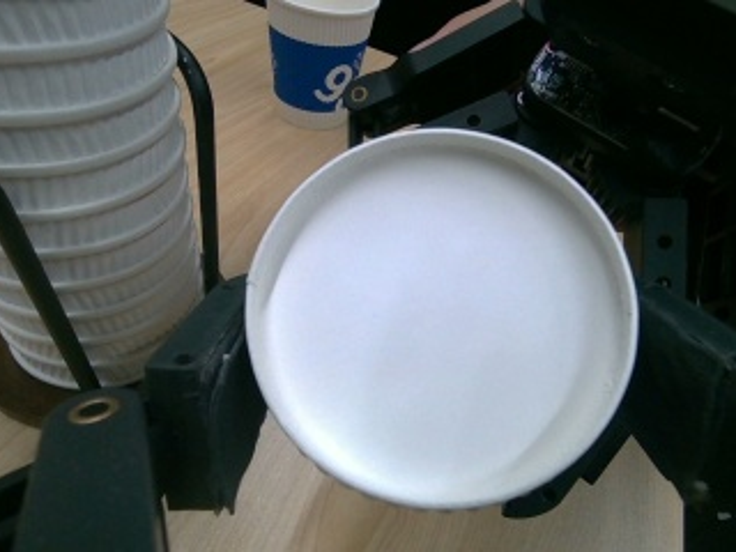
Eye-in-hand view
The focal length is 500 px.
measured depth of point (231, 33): 48.1 cm.
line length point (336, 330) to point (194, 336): 2.2 cm.
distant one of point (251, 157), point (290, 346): Point (251, 157).
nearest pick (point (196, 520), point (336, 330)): Point (336, 330).
